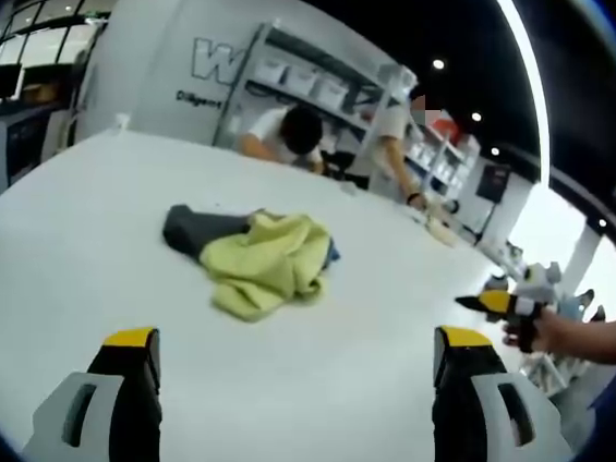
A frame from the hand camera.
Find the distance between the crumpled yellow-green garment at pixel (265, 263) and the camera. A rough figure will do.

0.29 meters

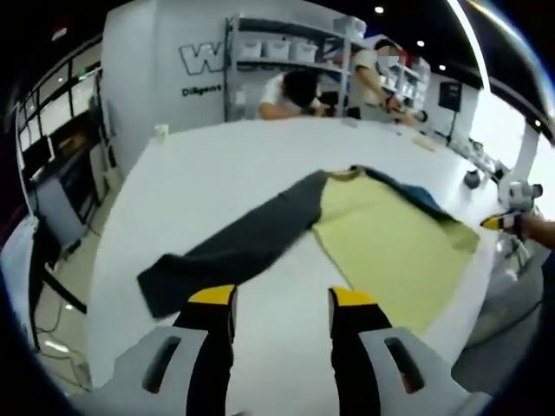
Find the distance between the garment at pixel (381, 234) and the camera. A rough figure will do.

0.32 meters

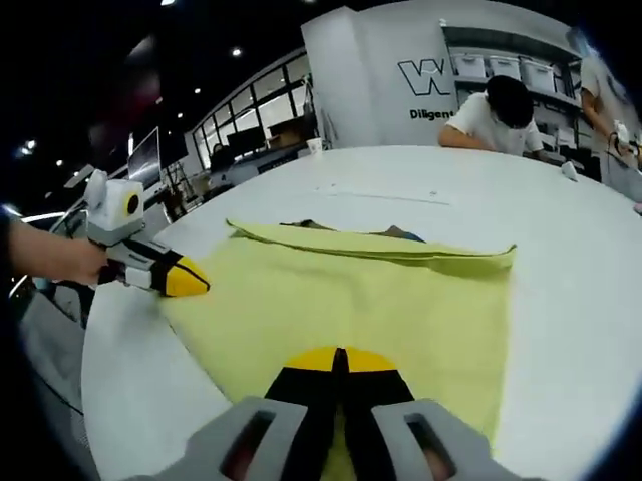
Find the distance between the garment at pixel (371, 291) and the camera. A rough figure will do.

0.16 meters

